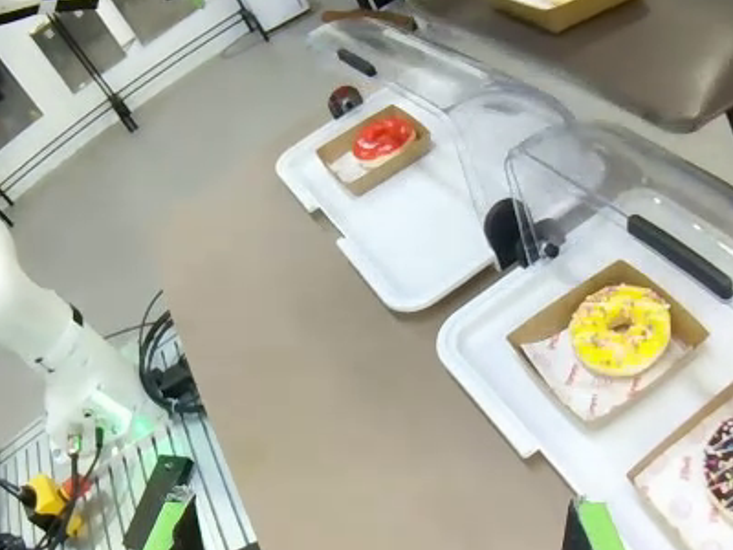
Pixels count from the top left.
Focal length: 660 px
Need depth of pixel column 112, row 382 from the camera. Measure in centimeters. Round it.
Approximately 98 cm
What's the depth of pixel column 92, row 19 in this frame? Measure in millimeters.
Approximately 3676 mm
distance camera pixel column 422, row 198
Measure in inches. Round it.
Approximately 34 in
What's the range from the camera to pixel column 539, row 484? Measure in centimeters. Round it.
Approximately 54 cm
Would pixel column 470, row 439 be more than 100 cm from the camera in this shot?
No
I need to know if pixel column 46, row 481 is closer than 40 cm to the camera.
No
